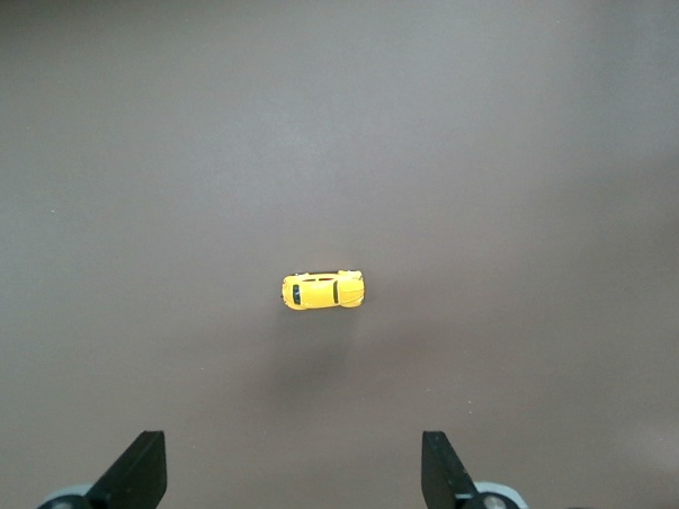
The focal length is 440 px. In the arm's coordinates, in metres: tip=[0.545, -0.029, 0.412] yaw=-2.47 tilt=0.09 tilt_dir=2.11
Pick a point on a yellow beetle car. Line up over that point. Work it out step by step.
Yellow beetle car: pixel (311, 289)
Where the gripper would land: (319, 266)
Gap right in the picture ≈ -0.010 m
Gap up in the picture ≈ -0.024 m
Picture right, in the arm's axes = (cos(yaw), sin(yaw)) = (cos(-2.47), sin(-2.47)) = (-0.783, -0.622)
Picture up, in the arm's axes = (-sin(yaw), cos(yaw)) = (0.622, -0.783)
Move = gap right × picture right + gap up × picture up = -0.010 × (-0.783, -0.622) + (-0.024) × (0.622, -0.783) = (-0.007, 0.025) m
New position = tip + move = (0.545, -0.029) + (-0.007, 0.025) = (0.538, -0.004) m
Distance to move = √((-0.007)² + 0.025²) = 0.026 m
Already lined up (within 0.02 m)? 0.026 ≥ 0.02, so no
